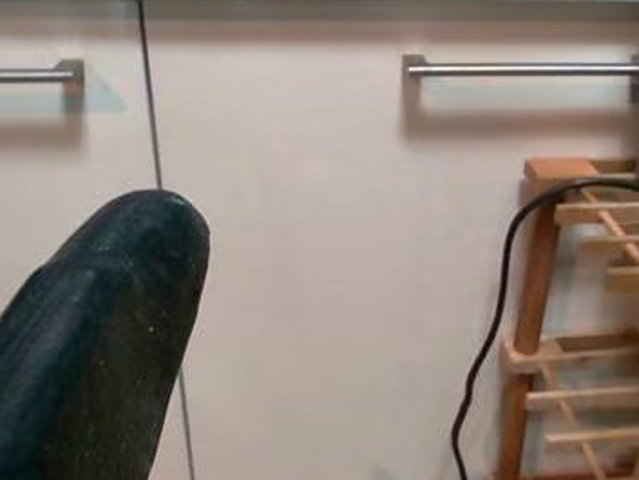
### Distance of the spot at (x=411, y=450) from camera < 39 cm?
No

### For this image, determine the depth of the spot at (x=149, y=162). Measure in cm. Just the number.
58.1

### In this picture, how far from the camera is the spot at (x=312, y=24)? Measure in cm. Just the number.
53.0

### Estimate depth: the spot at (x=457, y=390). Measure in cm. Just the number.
72.0

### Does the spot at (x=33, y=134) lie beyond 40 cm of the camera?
Yes

